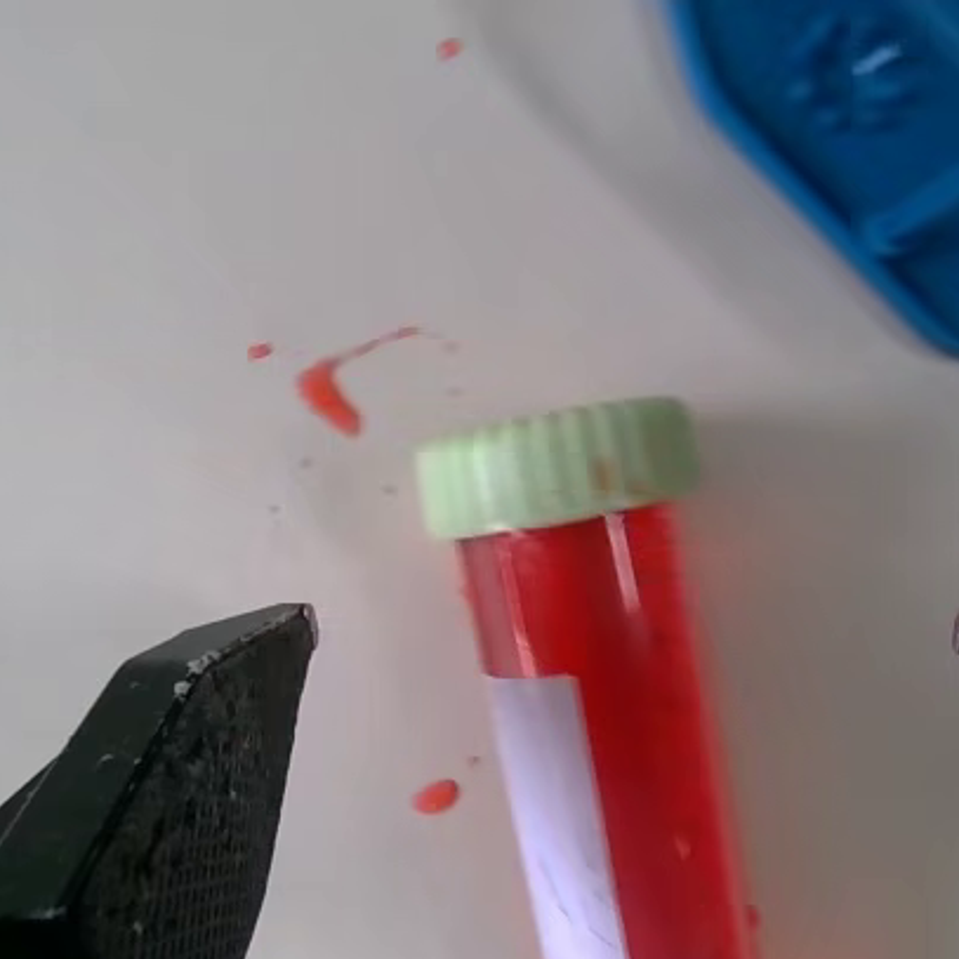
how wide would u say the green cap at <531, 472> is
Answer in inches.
The green cap at <531, 472> has a width of 0.5 inches.

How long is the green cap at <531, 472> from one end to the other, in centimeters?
The overall length of the green cap at <531, 472> works out to 3.4 centimeters.

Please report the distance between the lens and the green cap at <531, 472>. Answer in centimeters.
Relative to the camera, the green cap at <531, 472> sits at a depth of 10.9 centimeters.

